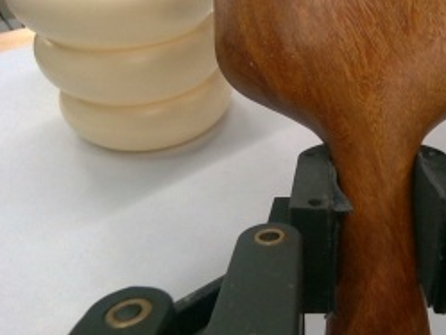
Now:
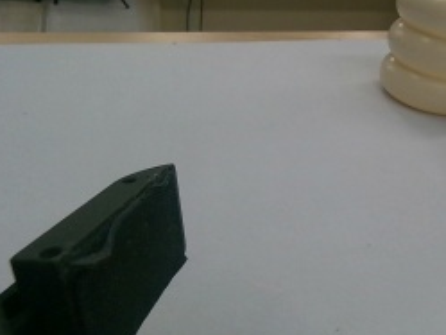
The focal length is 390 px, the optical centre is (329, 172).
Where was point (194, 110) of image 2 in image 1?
out of view
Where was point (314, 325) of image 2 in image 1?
out of view
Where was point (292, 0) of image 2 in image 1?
out of view
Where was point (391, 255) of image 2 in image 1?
out of view
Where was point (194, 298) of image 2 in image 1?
out of view
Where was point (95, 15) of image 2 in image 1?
out of view
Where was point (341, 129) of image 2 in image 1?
out of view
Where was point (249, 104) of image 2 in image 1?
out of view
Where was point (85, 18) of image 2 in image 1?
out of view
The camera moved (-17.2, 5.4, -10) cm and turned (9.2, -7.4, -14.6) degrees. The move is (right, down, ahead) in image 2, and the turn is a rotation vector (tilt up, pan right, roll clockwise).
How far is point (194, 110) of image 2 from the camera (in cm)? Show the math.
In image 1: out of view, so can't triangulate
Estimated depth ≈ 29.3 cm
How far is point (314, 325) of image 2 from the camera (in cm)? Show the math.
In image 1: out of view, so can't triangulate
Estimated depth ≈ 16.1 cm
